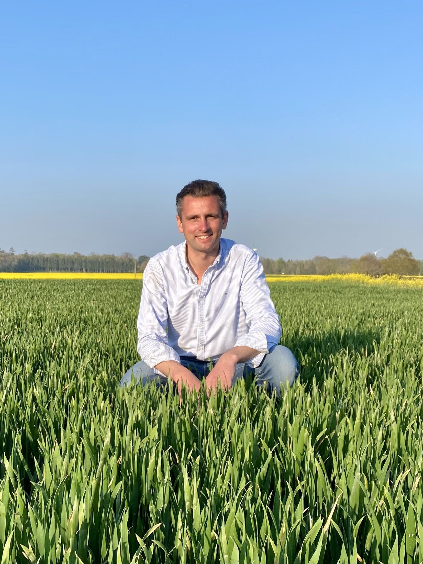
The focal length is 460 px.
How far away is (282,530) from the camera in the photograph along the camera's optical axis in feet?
3.62

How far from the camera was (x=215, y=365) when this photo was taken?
97.8 inches

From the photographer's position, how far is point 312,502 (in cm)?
135

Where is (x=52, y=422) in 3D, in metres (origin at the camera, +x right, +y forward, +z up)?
(-0.69, 1.99, -0.61)

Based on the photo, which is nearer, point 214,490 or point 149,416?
point 214,490

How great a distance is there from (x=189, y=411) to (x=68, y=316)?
498cm

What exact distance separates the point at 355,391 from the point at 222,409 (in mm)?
931

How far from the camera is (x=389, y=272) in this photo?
60781mm

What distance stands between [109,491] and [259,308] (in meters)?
1.74

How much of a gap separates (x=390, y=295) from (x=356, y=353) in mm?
12325

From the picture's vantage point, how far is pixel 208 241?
276 cm

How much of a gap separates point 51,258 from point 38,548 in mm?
81311

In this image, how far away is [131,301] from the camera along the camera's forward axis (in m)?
10.3

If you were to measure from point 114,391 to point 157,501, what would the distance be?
1.34 meters

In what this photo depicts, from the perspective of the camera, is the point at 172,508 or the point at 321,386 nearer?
the point at 172,508

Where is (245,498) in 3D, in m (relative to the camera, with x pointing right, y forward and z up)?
(0.10, 1.31, -0.62)

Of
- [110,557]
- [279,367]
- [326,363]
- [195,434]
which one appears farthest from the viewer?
[326,363]

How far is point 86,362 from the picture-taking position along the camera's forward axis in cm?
317

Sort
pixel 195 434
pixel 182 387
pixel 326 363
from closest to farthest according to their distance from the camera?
pixel 195 434, pixel 182 387, pixel 326 363

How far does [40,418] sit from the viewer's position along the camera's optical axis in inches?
80.2

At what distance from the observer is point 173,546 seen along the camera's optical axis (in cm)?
119

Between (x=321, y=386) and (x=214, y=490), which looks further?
(x=321, y=386)

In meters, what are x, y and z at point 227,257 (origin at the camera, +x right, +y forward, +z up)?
(0.10, 3.02, 0.16)
